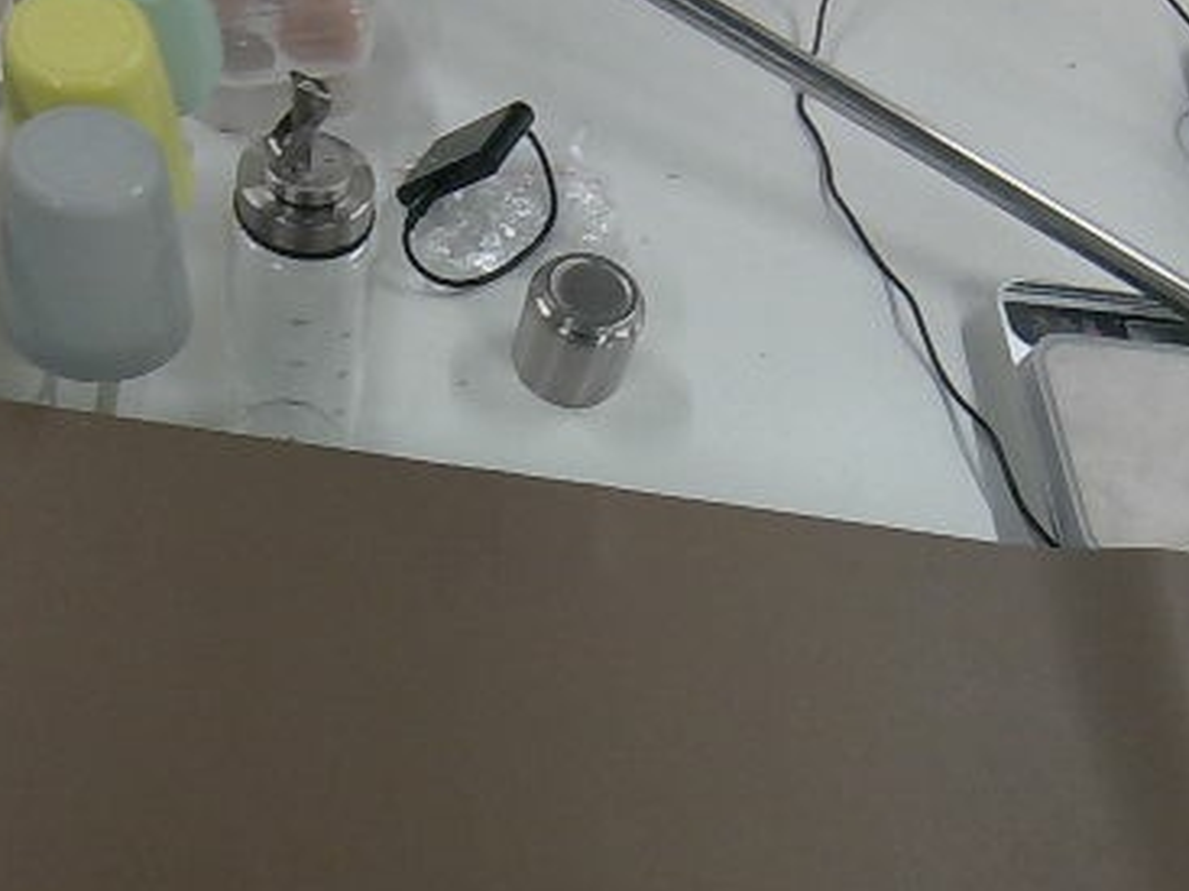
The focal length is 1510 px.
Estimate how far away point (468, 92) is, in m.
0.835
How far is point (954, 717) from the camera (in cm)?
57.0
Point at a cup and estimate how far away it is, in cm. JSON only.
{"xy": [95, 306], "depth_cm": 56.3}
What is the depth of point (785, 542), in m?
0.595
